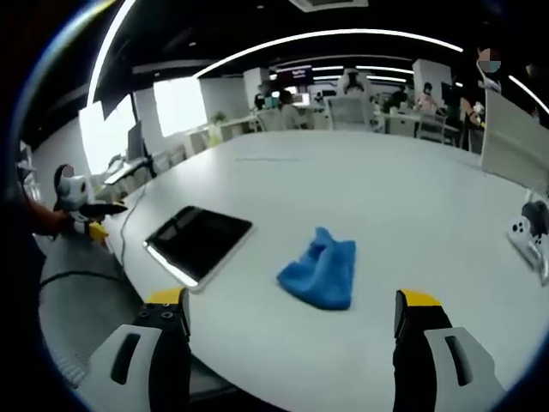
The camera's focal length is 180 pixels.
- Determine whether the spot at pixel (339, 213) or the spot at pixel (339, 92) is closer to the camera.
- the spot at pixel (339, 213)
- Determine whether the spot at pixel (195, 80) or the spot at pixel (417, 96) is closer to the camera.
- the spot at pixel (417, 96)
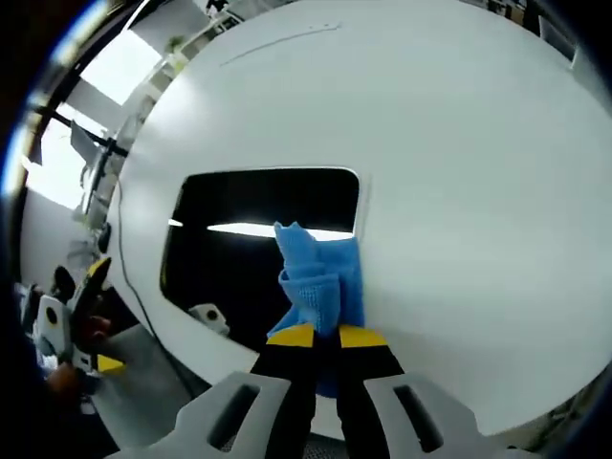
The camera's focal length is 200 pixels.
- Determine whether the spot at pixel (355, 219) or the spot at pixel (190, 138) is closer to the camera.
- the spot at pixel (355, 219)
- Determine whether the spot at pixel (251, 123) or the spot at pixel (426, 337) is closer to the camera.
- the spot at pixel (426, 337)
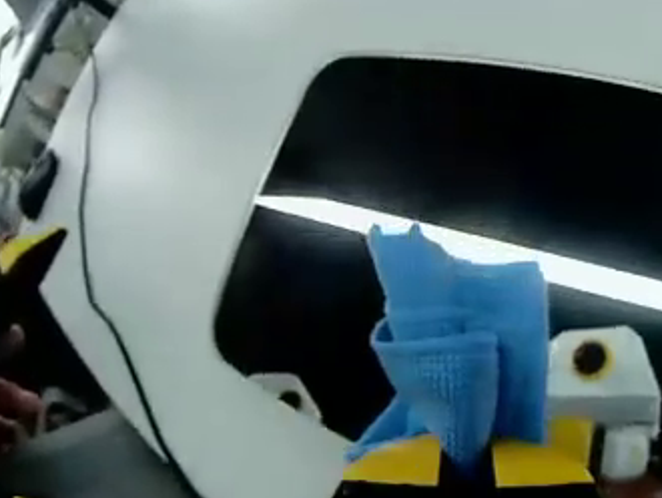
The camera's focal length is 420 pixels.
- Determine whether the spot at pixel (171, 49) or the spot at pixel (259, 464) is closer to the camera.
- the spot at pixel (259, 464)
- Determine whether the spot at pixel (440, 444) or the spot at pixel (139, 402) is closer to the camera.
- the spot at pixel (440, 444)
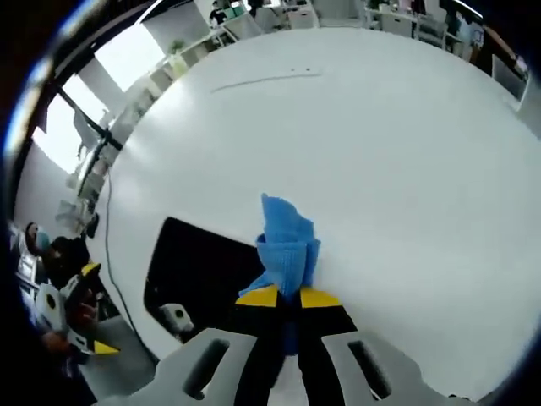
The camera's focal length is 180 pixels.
- Determine whether the spot at pixel (297, 116) or the spot at pixel (183, 96) is closer to the camera.
- the spot at pixel (297, 116)
- Determine whether the spot at pixel (414, 273) or the spot at pixel (224, 134) is closer to the camera.
- the spot at pixel (414, 273)
